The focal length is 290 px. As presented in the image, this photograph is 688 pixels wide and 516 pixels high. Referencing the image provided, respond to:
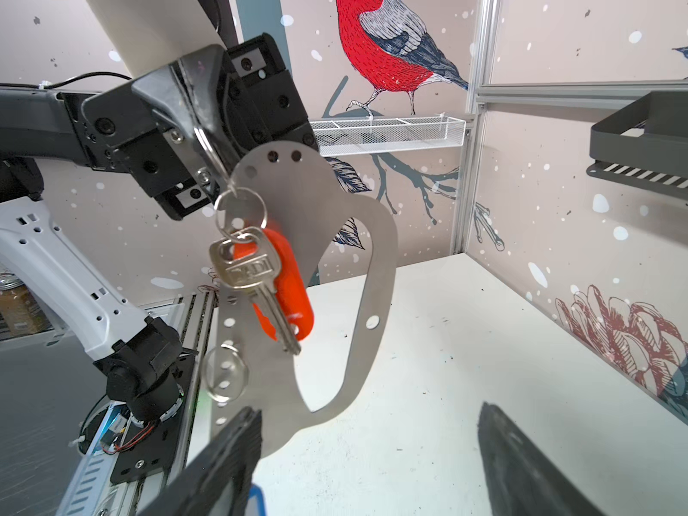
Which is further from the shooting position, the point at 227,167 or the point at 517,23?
the point at 517,23

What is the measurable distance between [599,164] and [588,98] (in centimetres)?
16.6

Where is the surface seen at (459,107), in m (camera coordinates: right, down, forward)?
(0.311, -0.376, 0.741)

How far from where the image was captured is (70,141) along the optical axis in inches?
10.46

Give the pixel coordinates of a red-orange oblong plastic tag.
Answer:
[293, 293]

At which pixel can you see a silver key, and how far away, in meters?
(247,268), 0.111 meters

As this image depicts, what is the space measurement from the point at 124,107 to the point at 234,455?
0.154 m

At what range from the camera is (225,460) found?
0.248 feet

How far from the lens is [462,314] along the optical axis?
2.088 feet

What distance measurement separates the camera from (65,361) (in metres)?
0.614

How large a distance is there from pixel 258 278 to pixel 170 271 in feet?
2.434

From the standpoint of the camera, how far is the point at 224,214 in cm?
10.7

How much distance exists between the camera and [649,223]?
43.4 centimetres

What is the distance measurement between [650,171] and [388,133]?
1.593ft

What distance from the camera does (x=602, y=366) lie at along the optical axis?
48.8 cm

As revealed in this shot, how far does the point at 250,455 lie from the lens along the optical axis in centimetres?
9.1

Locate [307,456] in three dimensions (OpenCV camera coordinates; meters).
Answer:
(-0.049, 0.260, 0.419)

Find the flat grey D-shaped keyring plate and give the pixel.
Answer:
[316, 210]

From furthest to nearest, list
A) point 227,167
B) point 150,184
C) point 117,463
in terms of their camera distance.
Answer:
point 117,463, point 150,184, point 227,167

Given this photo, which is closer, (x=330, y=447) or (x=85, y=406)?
(x=330, y=447)
